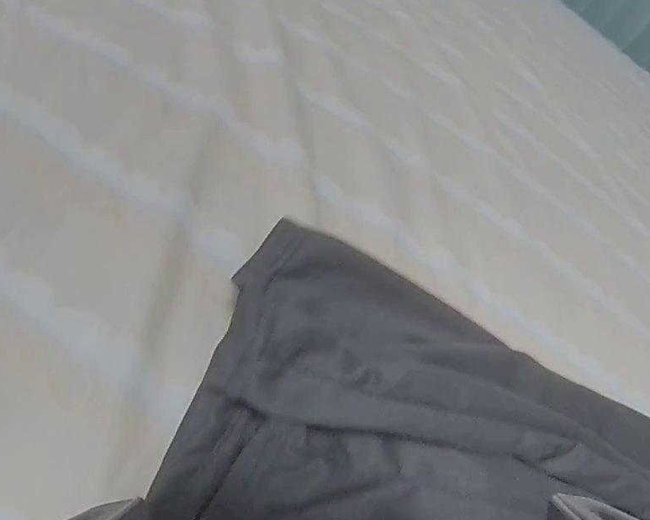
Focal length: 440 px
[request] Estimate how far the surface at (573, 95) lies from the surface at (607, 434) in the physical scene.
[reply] approx. 0.515m
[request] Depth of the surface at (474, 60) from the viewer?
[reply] approx. 0.466m
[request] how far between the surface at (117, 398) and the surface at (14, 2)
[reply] approx. 0.305m
